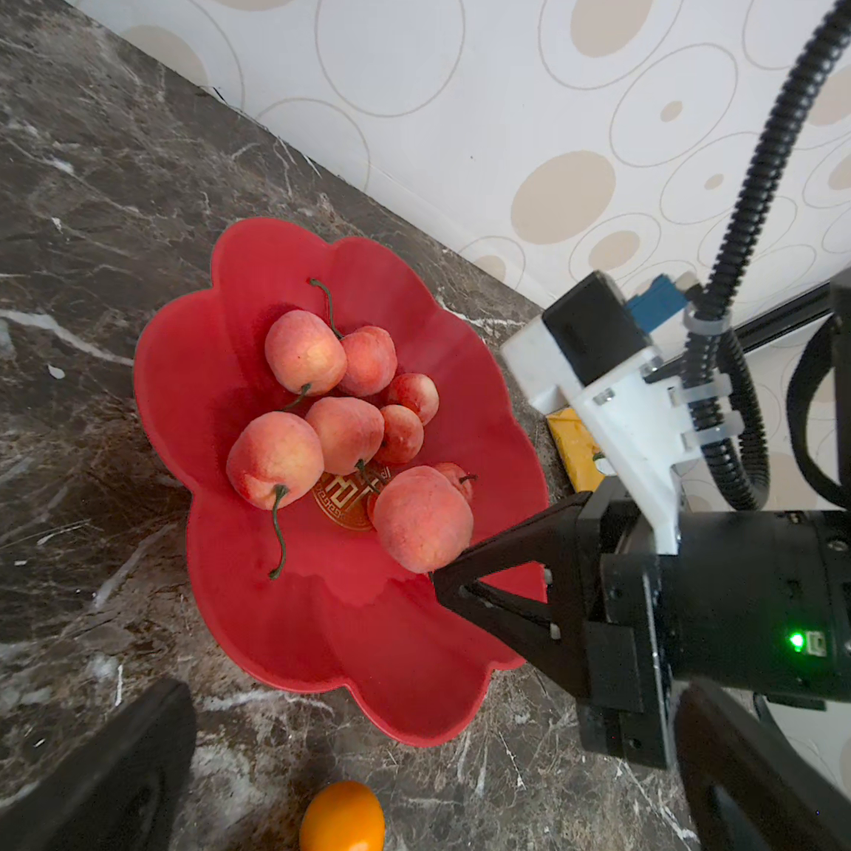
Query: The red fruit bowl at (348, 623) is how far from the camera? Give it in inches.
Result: about 9.5in
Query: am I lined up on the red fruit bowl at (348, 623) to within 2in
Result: no
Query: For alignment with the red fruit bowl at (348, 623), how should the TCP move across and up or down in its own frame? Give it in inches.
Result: 1.6in to the left, 4.0in down
